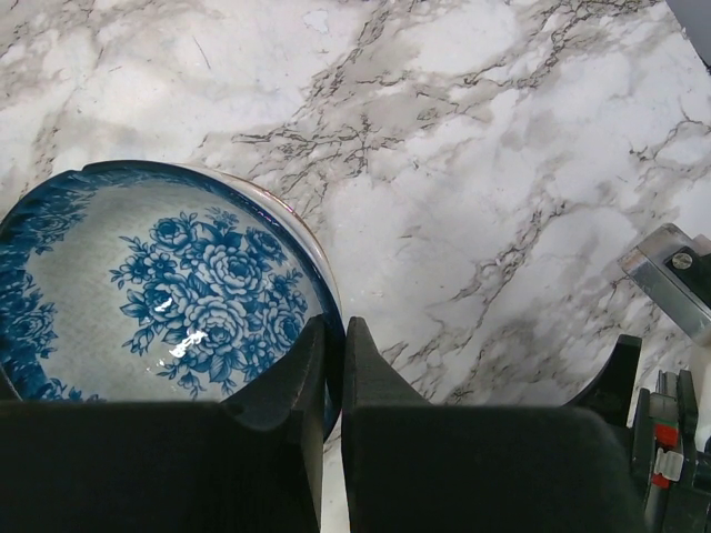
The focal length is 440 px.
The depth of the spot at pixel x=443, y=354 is 0.27 m.
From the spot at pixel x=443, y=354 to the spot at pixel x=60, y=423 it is 0.25 m.
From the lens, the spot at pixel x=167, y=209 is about 0.15 m away.
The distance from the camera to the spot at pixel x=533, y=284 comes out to 0.28 m.
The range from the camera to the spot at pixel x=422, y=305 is 0.27 m.
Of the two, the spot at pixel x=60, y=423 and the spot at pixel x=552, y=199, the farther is the spot at pixel x=552, y=199.
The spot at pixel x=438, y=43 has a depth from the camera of 0.27 m.
